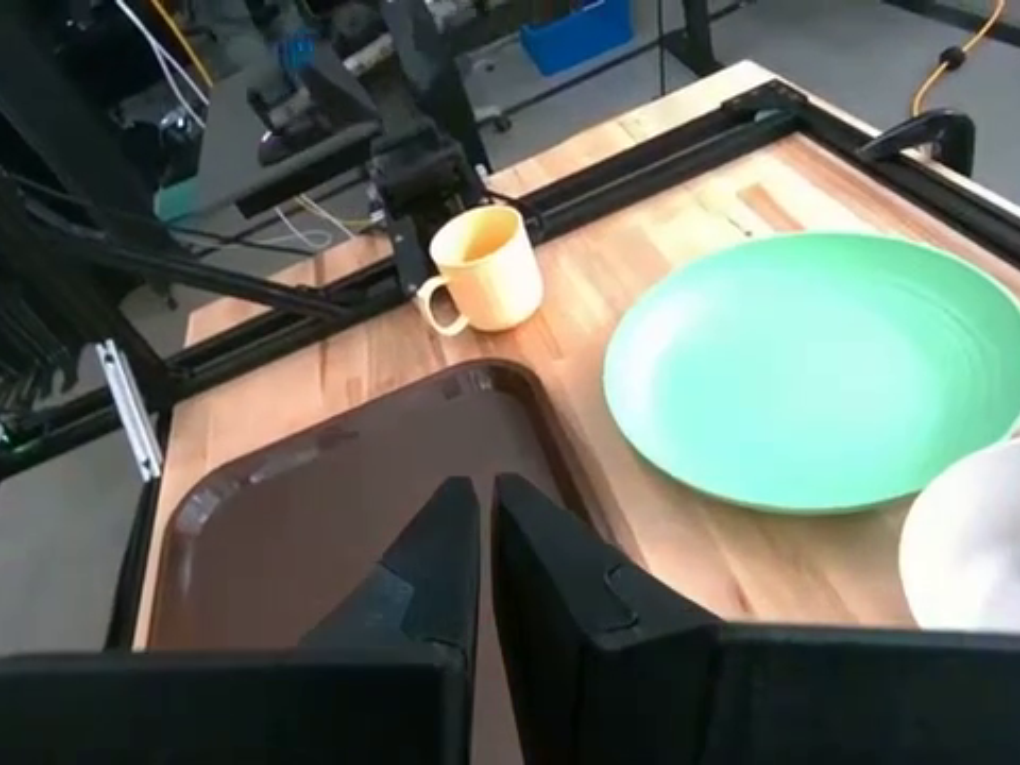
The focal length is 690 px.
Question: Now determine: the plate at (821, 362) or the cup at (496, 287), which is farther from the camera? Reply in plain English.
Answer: Of the plate at (821, 362) and the cup at (496, 287), the one with the larger depth is the cup.

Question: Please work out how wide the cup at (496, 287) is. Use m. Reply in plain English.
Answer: For the cup at (496, 287), the width is 0.109 metres.

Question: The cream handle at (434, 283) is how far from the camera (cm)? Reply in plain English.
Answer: From the lens, the cream handle at (434, 283) is about 60.6 centimetres away.

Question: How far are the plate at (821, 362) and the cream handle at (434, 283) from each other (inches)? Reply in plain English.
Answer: The segment joining the plate at (821, 362) and the cream handle at (434, 283) has a length of 12.0 inches.

